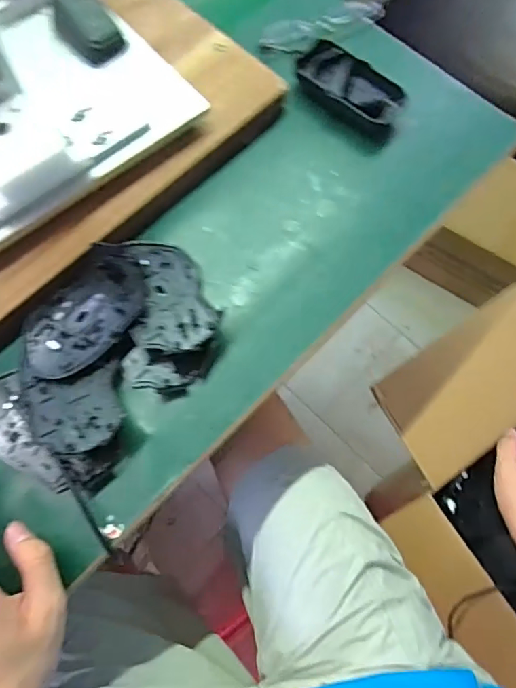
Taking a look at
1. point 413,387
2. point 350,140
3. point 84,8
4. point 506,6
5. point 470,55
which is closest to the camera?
point 84,8

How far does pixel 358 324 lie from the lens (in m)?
1.199

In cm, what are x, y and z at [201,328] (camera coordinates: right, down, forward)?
(-4.5, -1.2, 39.2)

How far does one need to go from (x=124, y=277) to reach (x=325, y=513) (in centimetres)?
31.0

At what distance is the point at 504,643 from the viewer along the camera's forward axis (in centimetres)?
65.2

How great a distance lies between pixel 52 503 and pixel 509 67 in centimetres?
119.0

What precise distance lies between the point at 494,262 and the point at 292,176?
0.774m

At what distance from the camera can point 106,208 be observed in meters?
0.413

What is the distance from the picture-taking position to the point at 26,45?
0.428 m

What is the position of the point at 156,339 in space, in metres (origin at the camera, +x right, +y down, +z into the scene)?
(-0.079, -0.003, 0.383)

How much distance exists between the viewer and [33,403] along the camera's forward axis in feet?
1.220

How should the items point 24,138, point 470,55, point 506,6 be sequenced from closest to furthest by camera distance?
point 24,138, point 506,6, point 470,55

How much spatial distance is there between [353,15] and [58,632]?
619 mm

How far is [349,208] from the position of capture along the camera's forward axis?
45.9cm

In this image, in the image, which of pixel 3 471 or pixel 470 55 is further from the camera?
pixel 470 55

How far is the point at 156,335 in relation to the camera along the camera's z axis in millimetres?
383

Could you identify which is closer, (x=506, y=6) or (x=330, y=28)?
(x=330, y=28)

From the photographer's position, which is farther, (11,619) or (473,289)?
(473,289)

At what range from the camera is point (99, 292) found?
1.298 ft

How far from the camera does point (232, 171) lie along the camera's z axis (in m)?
0.465

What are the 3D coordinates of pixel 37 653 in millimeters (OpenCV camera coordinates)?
(-138, 194, 309)

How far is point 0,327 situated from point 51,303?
0.138 ft

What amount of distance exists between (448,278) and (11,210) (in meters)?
1.019
